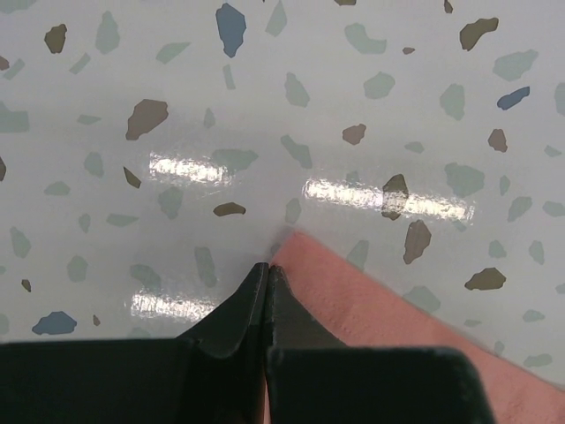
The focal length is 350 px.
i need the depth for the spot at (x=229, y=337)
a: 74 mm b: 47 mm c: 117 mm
a: 74 mm

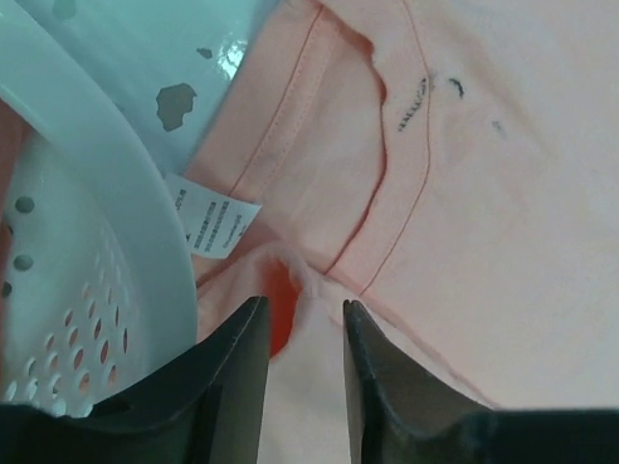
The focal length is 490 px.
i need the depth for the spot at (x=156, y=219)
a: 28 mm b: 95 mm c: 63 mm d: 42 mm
b: 95 mm

